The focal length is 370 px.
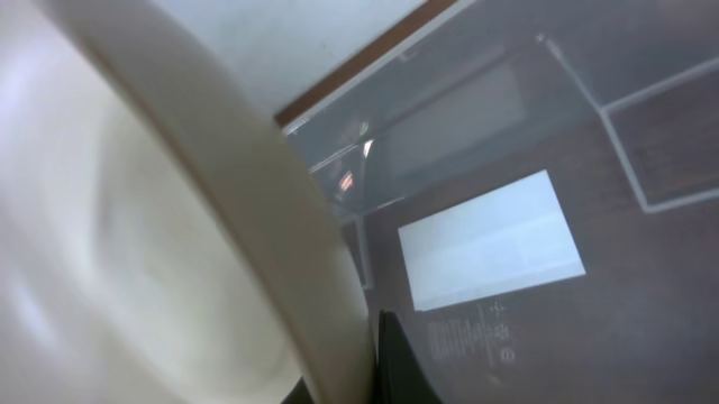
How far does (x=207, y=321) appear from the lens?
12.3 cm

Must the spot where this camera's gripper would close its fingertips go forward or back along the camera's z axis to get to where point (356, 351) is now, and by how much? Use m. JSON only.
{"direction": "back", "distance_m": 0.022}

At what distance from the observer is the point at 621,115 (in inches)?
8.84

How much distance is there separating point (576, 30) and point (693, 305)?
186 mm

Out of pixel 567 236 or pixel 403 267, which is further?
pixel 403 267

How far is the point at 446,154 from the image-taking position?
0.30 m

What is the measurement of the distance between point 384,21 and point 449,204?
0.21 m

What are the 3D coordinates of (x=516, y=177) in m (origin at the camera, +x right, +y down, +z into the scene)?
(0.114, -0.016, 0.260)

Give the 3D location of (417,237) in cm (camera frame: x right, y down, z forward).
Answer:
(5.1, 3.1, 30.5)

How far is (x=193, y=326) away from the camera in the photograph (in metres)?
0.13

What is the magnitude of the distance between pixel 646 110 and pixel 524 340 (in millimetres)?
161

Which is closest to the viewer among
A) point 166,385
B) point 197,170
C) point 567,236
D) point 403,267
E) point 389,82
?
point 197,170

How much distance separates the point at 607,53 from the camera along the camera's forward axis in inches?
9.30

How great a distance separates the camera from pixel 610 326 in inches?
8.23

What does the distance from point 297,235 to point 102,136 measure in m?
0.08

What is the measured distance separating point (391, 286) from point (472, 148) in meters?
0.13

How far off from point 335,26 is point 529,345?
33.7cm

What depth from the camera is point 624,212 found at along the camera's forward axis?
0.21 m

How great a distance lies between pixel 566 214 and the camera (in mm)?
235

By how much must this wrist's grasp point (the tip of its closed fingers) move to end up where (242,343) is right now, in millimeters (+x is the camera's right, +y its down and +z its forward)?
(-38, 13, 26)

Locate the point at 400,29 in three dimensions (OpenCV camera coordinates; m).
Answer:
(0.044, -0.170, 0.362)

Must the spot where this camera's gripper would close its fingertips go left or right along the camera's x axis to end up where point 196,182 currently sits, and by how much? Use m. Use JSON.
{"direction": "left", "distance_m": 0.025}

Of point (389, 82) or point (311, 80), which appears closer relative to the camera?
point (389, 82)

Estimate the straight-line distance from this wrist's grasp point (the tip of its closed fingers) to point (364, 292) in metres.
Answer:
0.24

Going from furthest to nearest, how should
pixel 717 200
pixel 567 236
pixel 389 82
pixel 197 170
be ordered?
pixel 389 82 > pixel 567 236 > pixel 717 200 > pixel 197 170

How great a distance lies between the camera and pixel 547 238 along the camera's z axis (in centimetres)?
24.0

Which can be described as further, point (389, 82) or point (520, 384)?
point (389, 82)
